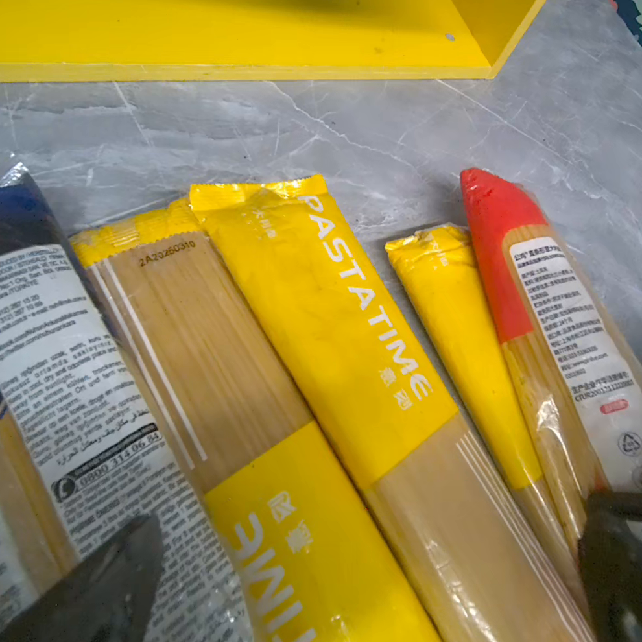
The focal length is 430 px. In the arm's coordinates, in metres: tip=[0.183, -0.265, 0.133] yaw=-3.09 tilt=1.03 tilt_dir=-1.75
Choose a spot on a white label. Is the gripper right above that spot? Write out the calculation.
White label: pixel (104, 459)
Going straight down, the gripper lands at: (288, 552)
Error right in the picture: about -0.069 m
Error up in the picture: about 0.028 m
Picture right, in the arm's axes = (cos(yaw), sin(yaw)) = (cos(-3.09), sin(-3.09)) = (-0.999, -0.052)
Picture up, in the arm's axes = (-sin(yaw), cos(yaw)) = (0.052, -0.999)
Move = error right * picture right + error up * picture up = -0.069 * (-0.999, -0.052) + 0.028 * (0.052, -0.999) = (0.070, -0.024) m
Target = tip + move = (0.183, -0.265) + (0.070, -0.024) = (0.253, -0.289) m
Distance to move = sqrt(0.070^2 + (-0.024)^2) = 0.074 m
Lined up (within 0.02 m)? 0.074 >= 0.02, so no
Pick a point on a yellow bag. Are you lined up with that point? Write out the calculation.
Yellow bag: pixel (493, 594)
Going straight down, the gripper lands at: (288, 552)
Error right in the picture: about 0.087 m
Error up in the picture: about -0.016 m
Picture right, in the arm's axes = (cos(yaw), sin(yaw)) = (cos(-3.09), sin(-3.09)) = (-0.999, -0.052)
Picture up, in the arm's axes = (-sin(yaw), cos(yaw)) = (0.052, -0.999)
Move = error right * picture right + error up * picture up = 0.087 * (-0.999, -0.052) + (-0.016) * (0.052, -0.999) = (-0.088, 0.011) m
Target = tip + move = (0.183, -0.265) + (-0.088, 0.011) = (0.095, -0.254) m
Distance to move = sqrt((-0.088)^2 + 0.011^2) = 0.089 m
Lined up (within 0.02 m)? 0.089 >= 0.02, so no
